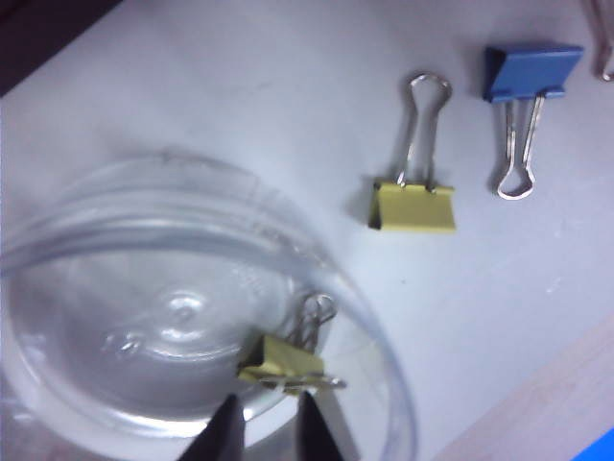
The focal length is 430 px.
- Where do I need to move, side to side and up and down, to be pointing at the stray teal binder clip at pixel (521, 71)?
- For the TCP to aim directly at the stray teal binder clip at pixel (521, 71), the required in-plane correction is 69 millimetres right and 58 millimetres up.
